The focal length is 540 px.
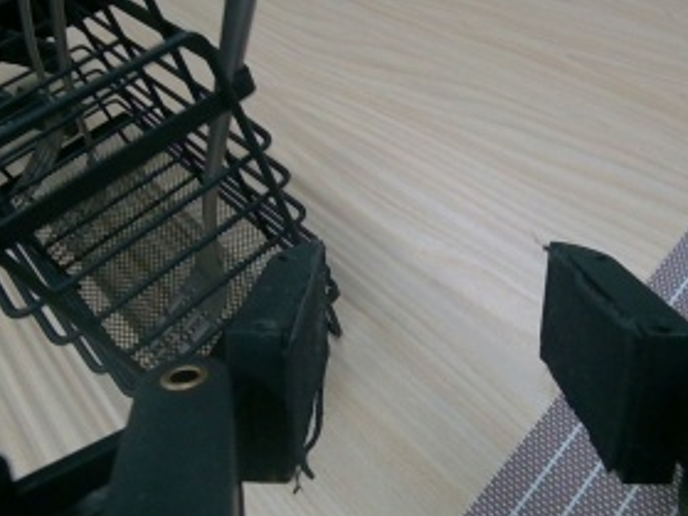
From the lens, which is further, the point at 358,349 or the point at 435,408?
the point at 358,349

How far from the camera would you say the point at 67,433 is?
0.239 metres

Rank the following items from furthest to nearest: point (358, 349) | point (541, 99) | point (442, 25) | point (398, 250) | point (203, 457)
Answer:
point (442, 25)
point (541, 99)
point (398, 250)
point (358, 349)
point (203, 457)

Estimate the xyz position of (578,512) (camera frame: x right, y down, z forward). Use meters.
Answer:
(0.079, 0.086, 0.175)

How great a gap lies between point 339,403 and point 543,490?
0.272 feet

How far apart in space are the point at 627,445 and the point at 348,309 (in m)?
0.178

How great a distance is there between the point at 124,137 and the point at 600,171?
294 millimetres

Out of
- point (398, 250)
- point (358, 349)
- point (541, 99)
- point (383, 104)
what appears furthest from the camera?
point (383, 104)

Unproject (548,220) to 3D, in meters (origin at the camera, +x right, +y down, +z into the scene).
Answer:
(0.099, -0.018, 0.250)

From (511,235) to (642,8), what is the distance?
216 mm

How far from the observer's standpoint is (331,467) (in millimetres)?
204

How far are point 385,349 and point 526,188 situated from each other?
0.111 meters

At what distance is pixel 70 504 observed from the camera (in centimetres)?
6.5

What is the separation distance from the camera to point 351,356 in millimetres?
230

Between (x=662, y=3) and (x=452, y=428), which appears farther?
(x=662, y=3)

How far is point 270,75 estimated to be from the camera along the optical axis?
37.6cm

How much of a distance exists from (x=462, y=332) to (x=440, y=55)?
8.20 inches

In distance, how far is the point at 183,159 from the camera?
32.0 cm

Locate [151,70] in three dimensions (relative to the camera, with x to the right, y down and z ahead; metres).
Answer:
(-0.145, -0.142, 0.415)

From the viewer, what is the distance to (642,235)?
0.234 m

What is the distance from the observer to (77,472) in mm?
65

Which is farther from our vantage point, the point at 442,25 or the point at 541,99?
the point at 442,25

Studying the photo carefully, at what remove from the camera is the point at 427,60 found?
0.349 meters
